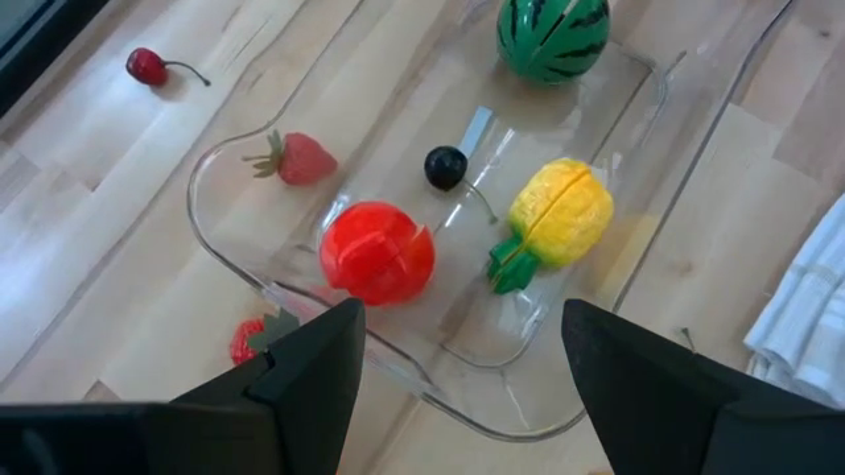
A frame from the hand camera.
If you traced a finger across the picture starting from its right side, would it hit the small dark ball located at 444,166 after the tupperware?
Options: no | yes
Answer: no
Sweeping a sheet leftward across the whole view, which ends up covered last: the small dark ball located at 444,166 or the tupperware?
Options: the small dark ball | the tupperware
Answer: the tupperware
Suppose the strawberry located at 303,157 stays put and the striped dark green ball located at 552,31 gets nudged away from it. Seen from the camera, does the striped dark green ball located at 552,31 slide left or right?
Options: left | right
Answer: right
Gripper yanks the strawberry located at 303,157 sideways, camera view: which way does it go, left or right?
Options: left | right
Answer: right
